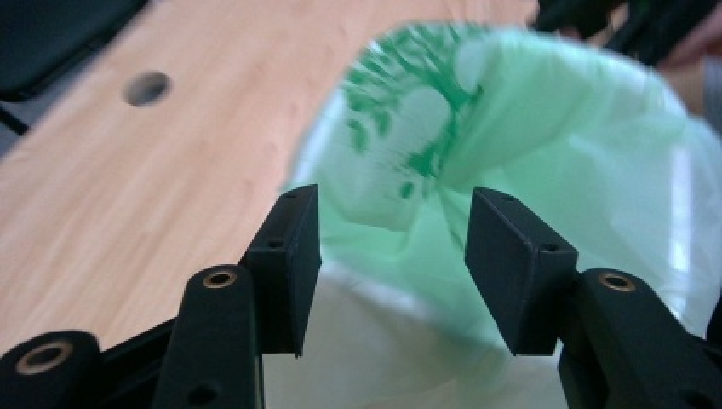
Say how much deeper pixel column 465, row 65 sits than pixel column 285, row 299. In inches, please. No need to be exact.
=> 3
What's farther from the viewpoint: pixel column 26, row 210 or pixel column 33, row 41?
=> pixel column 33, row 41
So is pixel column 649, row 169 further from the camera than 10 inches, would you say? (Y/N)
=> N
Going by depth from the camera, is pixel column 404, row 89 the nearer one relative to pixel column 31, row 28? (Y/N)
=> Y
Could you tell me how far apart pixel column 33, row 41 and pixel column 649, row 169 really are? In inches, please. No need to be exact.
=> 40
